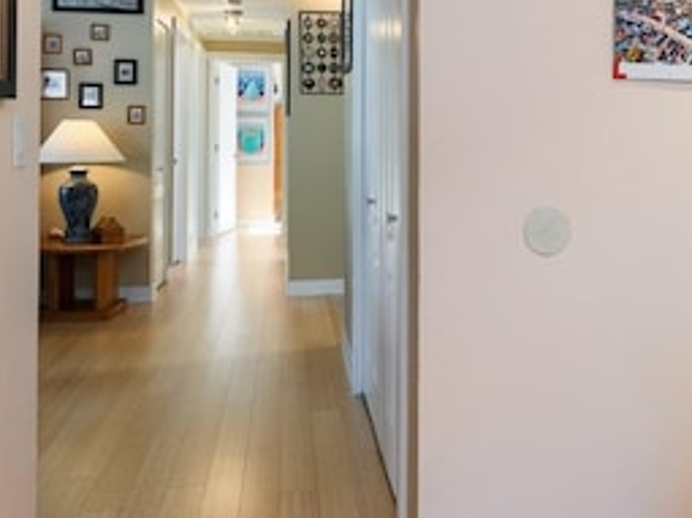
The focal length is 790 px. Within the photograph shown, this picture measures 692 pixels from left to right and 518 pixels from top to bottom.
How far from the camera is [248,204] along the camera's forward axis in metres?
11.7

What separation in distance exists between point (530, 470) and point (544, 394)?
7.5 inches

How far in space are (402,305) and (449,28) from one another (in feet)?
2.51

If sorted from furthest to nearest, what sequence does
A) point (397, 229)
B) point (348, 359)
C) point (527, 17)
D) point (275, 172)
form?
point (275, 172)
point (348, 359)
point (397, 229)
point (527, 17)

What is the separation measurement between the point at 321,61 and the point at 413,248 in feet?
13.7

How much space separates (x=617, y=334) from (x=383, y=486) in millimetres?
1139

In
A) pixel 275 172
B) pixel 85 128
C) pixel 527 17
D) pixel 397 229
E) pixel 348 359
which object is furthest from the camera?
pixel 275 172

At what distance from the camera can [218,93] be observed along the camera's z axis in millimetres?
10223

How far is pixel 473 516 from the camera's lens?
206 centimetres

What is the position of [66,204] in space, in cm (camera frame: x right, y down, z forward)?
(-172, -39, 552)

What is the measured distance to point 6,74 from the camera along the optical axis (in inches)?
76.4

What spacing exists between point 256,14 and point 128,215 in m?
2.67

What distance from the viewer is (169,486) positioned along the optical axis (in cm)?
296

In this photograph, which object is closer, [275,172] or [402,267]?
[402,267]

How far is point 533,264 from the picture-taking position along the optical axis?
6.48 feet

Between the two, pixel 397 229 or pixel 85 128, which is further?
pixel 85 128

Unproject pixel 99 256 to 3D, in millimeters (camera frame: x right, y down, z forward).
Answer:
(-1529, -65, 5597)

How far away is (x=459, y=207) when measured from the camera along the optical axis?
6.35 feet

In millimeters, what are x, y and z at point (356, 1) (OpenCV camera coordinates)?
(53, -1189, 3561)

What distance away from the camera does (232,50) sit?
31.9ft

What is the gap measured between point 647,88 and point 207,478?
2009 millimetres

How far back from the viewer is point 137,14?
575 cm

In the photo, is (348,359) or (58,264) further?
(58,264)
